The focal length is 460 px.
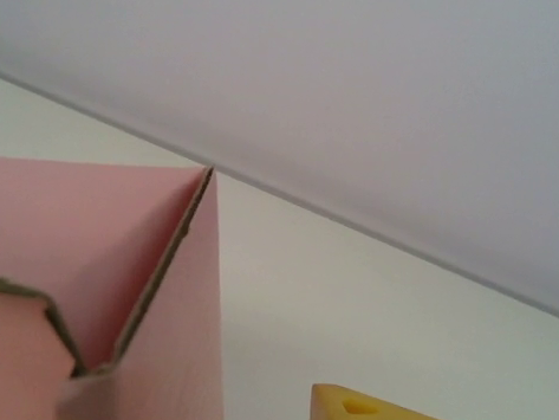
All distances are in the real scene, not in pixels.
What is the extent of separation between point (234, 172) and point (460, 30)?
27.8cm

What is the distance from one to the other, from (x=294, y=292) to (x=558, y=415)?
246 mm

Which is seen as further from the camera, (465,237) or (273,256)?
(465,237)

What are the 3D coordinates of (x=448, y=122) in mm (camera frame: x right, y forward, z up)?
(172, 485, 89)

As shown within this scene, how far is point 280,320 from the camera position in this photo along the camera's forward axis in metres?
0.38

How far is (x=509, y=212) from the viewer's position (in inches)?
20.59

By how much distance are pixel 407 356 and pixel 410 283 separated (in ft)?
0.33

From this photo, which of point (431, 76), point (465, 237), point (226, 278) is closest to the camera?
point (226, 278)

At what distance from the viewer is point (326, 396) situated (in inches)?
3.26

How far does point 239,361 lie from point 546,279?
41.1 centimetres

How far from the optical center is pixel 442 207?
1.771 ft

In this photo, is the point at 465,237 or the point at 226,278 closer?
the point at 226,278

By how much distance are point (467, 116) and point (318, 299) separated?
241mm

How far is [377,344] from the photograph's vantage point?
393 millimetres

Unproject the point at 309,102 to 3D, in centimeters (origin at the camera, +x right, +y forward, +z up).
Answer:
(3.1, 51.0, 11.7)

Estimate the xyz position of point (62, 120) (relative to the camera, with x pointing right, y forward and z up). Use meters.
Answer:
(-0.241, 0.499, 0.099)

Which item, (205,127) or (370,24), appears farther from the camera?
(205,127)

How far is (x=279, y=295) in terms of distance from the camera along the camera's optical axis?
401mm

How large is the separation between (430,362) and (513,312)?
154 mm

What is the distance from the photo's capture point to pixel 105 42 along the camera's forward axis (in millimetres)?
528

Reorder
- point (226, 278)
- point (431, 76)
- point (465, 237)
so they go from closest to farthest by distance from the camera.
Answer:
point (226, 278) < point (431, 76) < point (465, 237)

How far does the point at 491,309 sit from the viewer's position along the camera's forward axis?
0.49 m

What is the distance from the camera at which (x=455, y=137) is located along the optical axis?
1.615 ft
